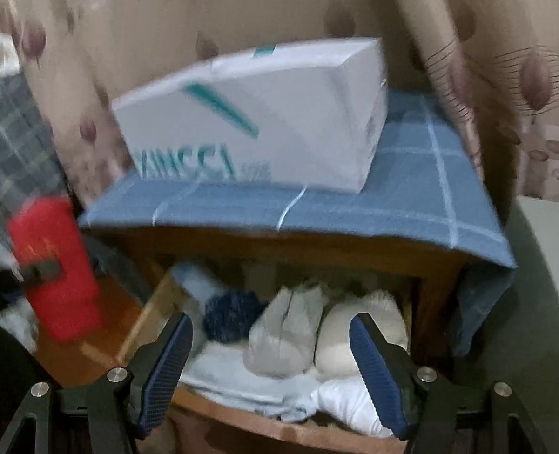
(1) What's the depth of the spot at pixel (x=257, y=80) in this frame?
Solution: The spot at pixel (x=257, y=80) sits 0.200 metres from the camera.
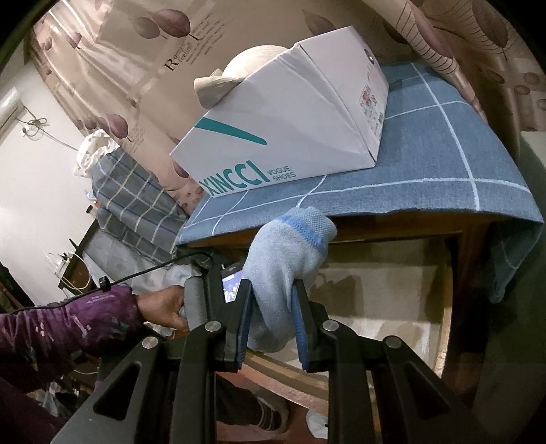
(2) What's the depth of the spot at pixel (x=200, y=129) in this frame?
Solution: The spot at pixel (x=200, y=129) sits 0.205 metres from the camera.
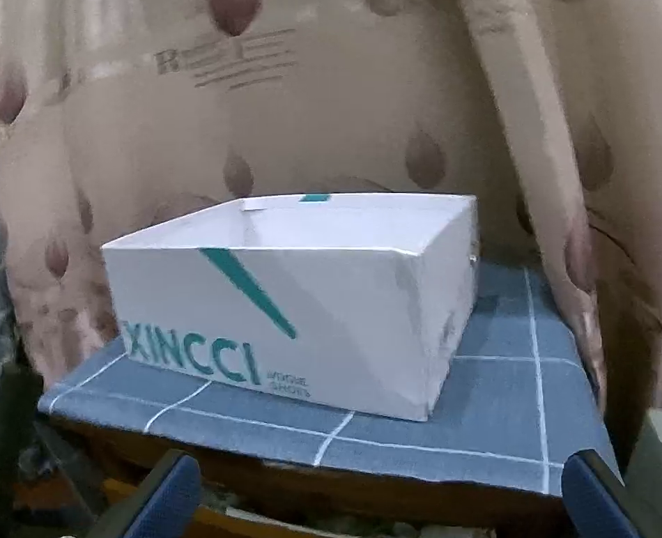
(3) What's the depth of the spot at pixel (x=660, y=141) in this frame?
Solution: The spot at pixel (x=660, y=141) sits 0.332 metres from the camera.
